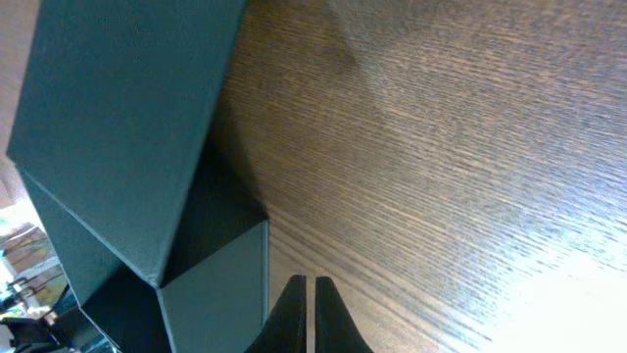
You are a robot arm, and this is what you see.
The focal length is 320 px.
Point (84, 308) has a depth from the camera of 33.0cm.
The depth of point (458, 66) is 11.7cm.
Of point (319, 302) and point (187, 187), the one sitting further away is point (187, 187).
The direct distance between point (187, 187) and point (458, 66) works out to 12.5cm.
